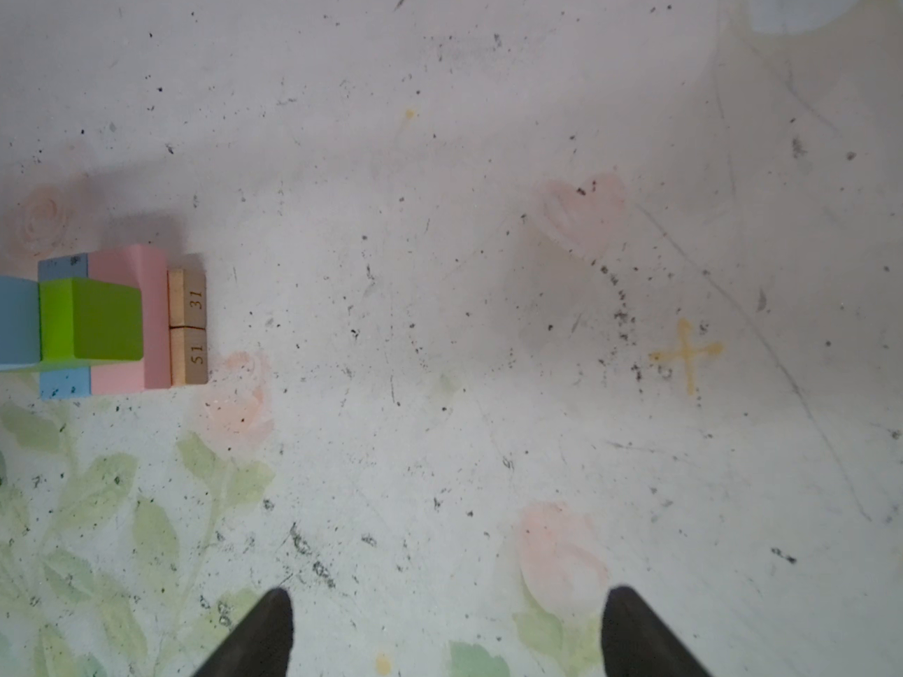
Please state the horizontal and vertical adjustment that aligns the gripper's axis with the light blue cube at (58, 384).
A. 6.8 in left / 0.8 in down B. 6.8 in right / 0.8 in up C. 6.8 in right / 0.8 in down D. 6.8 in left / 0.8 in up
A. 6.8 in left / 0.8 in down

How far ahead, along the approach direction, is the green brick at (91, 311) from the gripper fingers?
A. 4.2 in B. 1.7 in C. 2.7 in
A. 4.2 in

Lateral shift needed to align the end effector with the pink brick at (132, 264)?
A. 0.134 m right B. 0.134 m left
B. 0.134 m left

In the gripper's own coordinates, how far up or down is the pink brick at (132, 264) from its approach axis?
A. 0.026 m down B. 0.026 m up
B. 0.026 m up

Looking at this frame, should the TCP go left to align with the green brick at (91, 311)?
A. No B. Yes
B. Yes

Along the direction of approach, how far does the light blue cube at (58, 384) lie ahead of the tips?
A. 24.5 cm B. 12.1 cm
B. 12.1 cm

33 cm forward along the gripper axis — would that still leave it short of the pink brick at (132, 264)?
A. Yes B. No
B. No

